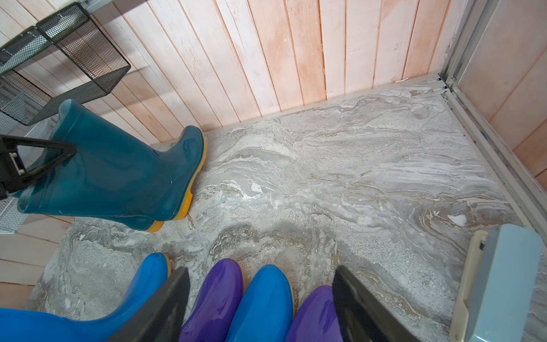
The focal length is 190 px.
**Question:** Find the depth of point [276, 138].
**Answer:** 52.0 cm.

**Question:** Which has more distance from the camera: point [100, 45] or point [399, 234]?
**Answer:** Point [100, 45].

**Question:** Point [177, 205] closer than 21 cm to the lens? (yes/no)
**Answer:** No.

**Question:** How far apart are point [399, 234] and point [100, 45] in real space, point to point?
**Answer:** 76.9 cm.

**Question:** Could you check which is nearer to the camera, point [128, 202] or point [383, 282]?
**Answer:** Point [383, 282].

**Question:** Let me know the depth of point [208, 249].
**Answer:** 42.3 cm.

